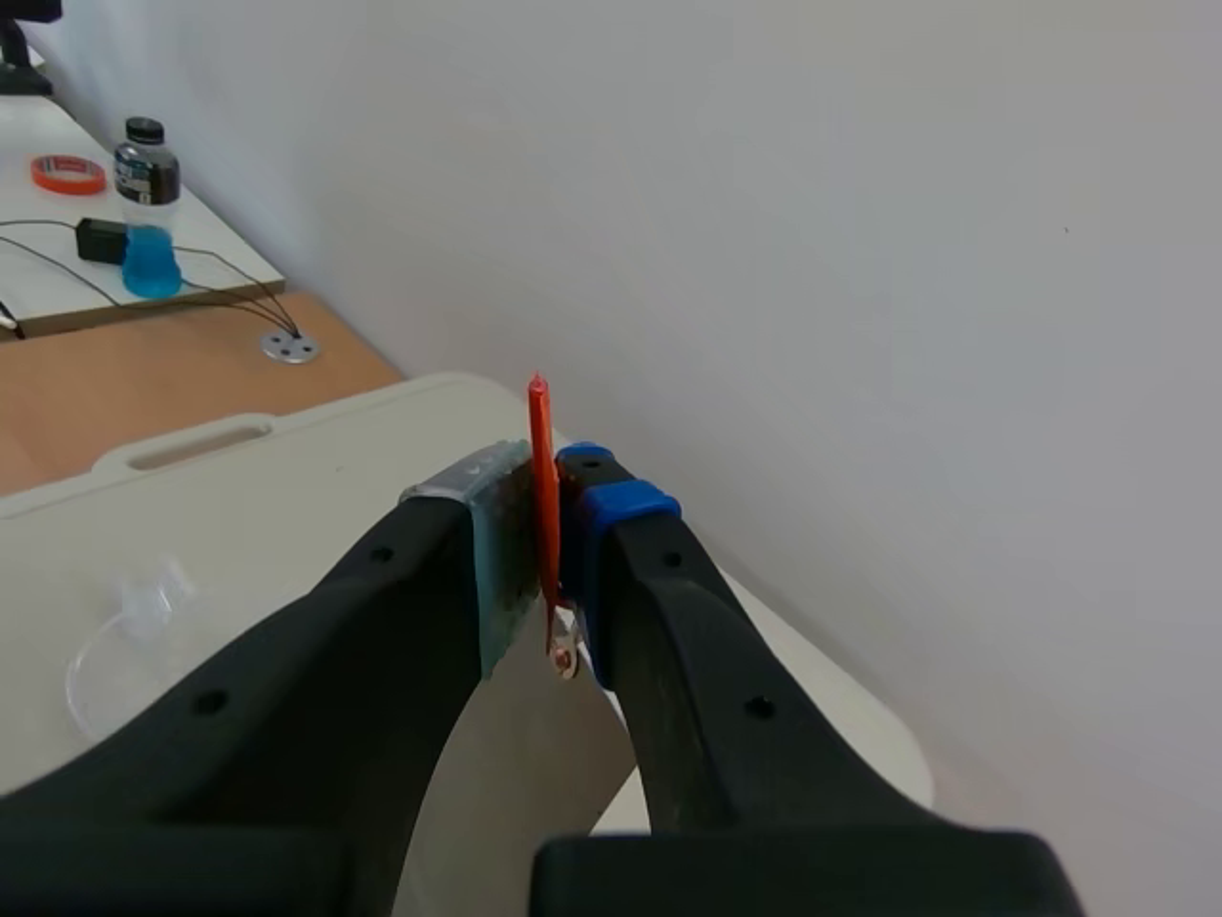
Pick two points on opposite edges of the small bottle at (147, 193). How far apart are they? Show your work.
Real size: about 22.3 cm
Opposite edges: (147, 119), (147, 297)
Size in pixels = 297 - 119 = 178 px
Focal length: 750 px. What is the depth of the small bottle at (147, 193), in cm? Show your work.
Distance from the camera = focal length * real size / size in pixels = 750 * 22.3 / 178 = 94.0 cm
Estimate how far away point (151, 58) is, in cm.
116.4
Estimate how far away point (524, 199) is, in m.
0.800
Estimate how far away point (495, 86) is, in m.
0.775
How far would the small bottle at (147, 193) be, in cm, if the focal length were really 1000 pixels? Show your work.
Distance from the camera = focal length * real size / size in pixels = 1000 * 22.3 / 178 = 125.3 cm
